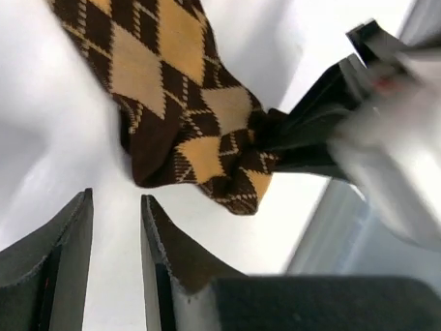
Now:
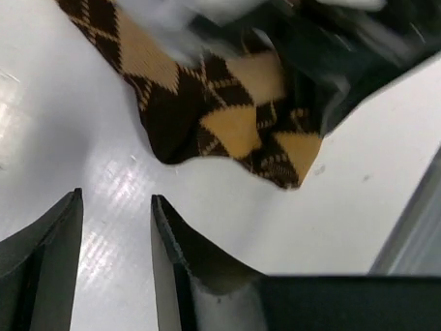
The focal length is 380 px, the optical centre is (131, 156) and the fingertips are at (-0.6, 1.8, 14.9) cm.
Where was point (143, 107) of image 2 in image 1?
[132, 130]
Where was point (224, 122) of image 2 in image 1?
[197, 150]
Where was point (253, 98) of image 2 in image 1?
[221, 127]
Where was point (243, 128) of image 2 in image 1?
[211, 156]
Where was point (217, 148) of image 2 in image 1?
[189, 175]
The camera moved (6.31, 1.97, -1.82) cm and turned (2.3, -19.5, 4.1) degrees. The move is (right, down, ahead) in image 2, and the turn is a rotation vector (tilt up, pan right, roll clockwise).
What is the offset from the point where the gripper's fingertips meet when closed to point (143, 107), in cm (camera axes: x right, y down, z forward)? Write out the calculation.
Same point in image 1: (132, 130)
Lens distortion: small
Corrected for the turn = (132, 130) rotated by (-2.3, 19.5, -4.1) degrees = (265, 139)
Shift in x = 265 - 143 = 122 px
Pixels from centre = 265 - 131 = 134 px
Depth = (focal length * move right - pixels from centre * move ahead) / shift = (380 * 6.31 - 134 * (-1.82)) / 122 = (2397.8 - (-243.88)) / 122 = 2641.68 / 122 = 21.7 cm
Right of the camera = (x - centre x) * depth / focal length = (143 - 131) * 21.7 / 380 = 0.7 cm
Down from the camera = (y - centre y) * depth / focal length = (107 - 156) * 21.7 / 380 = -2.8 cm
From the fingertips = (right, down, depth) - fingertips = (0.7, -2.8, 21.7) - (-0.6, 1.8, 14.9) = (1.3, -4.6, 6.8) cm
Between the fingers? no
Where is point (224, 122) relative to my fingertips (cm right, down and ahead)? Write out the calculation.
Same point in image 1: (197, 150)
Lens distortion: small
Corrected for the turn = (197, 150) rotated by (-2.3, 19.5, -4.1) degrees = (344, 155)
Shift in x = 344 - 224 = 120 px
Pixels from centre = 344 - 131 = 213 px
Depth = (focal length * move right - pixels from centre * move ahead) / shift = (380 * 6.31 - 213 * (-1.82)) / 120 = (2397.8 - (-387.66)) / 120 = 2785.46 / 120 = 23.2 cm
Right of the camera = (x - centre x) * depth / focal length = (224 - 131) * 23.2 / 380 = 5.7 cm
Down from the camera = (y - centre y) * depth / focal length = (122 - 156) * 23.2 / 380 = -2.1 cm
From the fingertips = (right, down, depth) - fingertips = (5.7, -2.1, 23.2) - (-0.6, 1.8, 14.9) = (6.3, -3.9, 8.3) cm
Between the fingers? no
